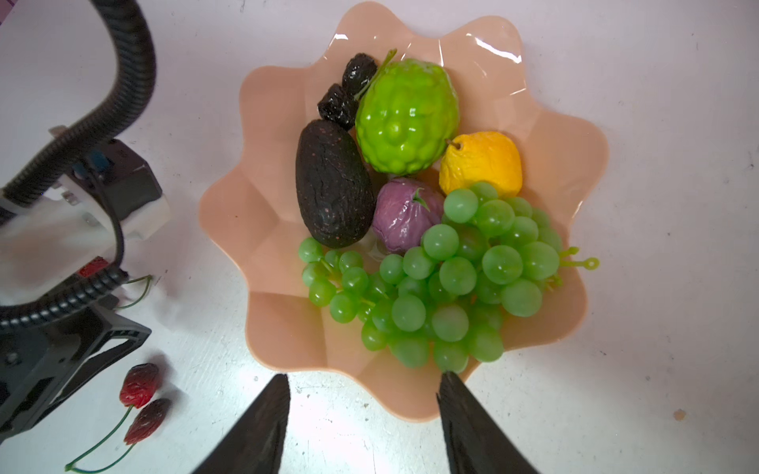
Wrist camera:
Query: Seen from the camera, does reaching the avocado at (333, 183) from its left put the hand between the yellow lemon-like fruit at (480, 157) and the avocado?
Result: no
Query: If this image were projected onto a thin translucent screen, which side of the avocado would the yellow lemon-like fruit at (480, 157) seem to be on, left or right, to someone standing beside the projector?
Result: right
